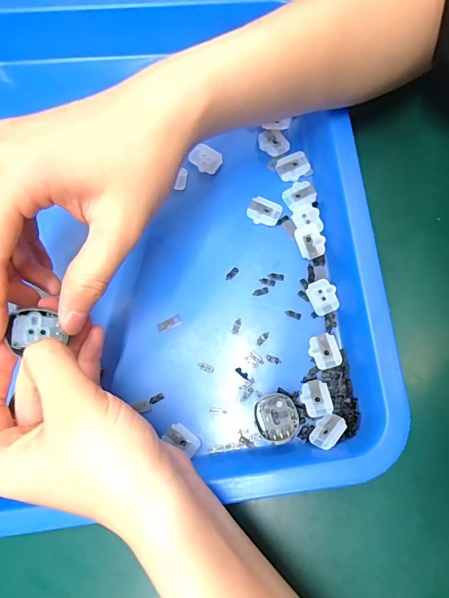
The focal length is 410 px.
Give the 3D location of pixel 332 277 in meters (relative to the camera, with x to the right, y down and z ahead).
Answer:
(0.071, -0.013, 0.264)

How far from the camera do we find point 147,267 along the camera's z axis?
274 mm

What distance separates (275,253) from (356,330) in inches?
2.85

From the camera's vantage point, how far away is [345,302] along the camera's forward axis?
0.258 m

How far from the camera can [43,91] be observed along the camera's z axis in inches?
13.09

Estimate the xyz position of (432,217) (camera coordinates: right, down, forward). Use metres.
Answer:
(0.141, -0.054, 0.274)

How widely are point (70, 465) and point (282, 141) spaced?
238mm

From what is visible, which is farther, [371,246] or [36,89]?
[36,89]

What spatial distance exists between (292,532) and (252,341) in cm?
11.6

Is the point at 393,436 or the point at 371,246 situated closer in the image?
the point at 393,436

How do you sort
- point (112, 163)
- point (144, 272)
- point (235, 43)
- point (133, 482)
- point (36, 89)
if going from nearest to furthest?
point (133, 482), point (112, 163), point (235, 43), point (144, 272), point (36, 89)

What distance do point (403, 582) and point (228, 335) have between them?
17.4 centimetres

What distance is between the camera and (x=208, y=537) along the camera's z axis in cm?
16.6

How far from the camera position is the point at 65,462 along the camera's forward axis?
17.0 cm

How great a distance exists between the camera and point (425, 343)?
0.835ft

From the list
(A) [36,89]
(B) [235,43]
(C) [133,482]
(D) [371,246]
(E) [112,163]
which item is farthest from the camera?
(A) [36,89]

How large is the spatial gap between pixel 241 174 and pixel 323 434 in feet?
0.597

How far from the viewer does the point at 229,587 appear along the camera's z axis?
0.517 feet

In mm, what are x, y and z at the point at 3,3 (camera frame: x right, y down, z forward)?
(-139, -186, 298)

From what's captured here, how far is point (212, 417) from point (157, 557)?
9.2 centimetres

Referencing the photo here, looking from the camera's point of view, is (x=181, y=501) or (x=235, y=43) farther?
(x=235, y=43)

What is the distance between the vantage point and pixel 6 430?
191 millimetres

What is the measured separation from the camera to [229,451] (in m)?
0.234
